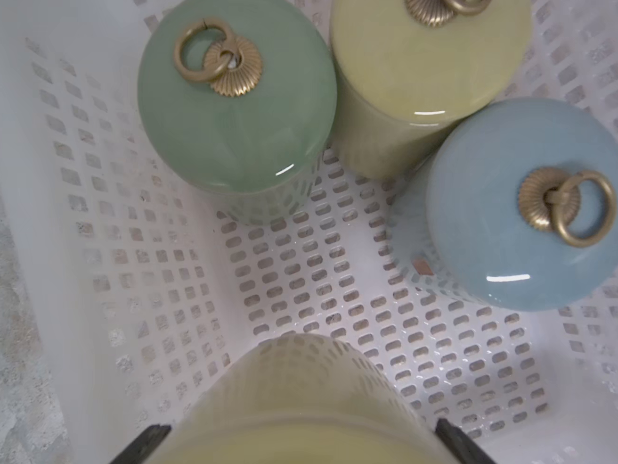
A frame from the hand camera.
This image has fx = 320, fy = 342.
False or true: from the camera, it is false that the blue canister seen at 528,207 is left of the green canister seen at 234,109?
True
In pixel coordinates, is x of the blue canister seen at 528,207 minus x of the green canister seen at 234,109 positive or negative?
Positive
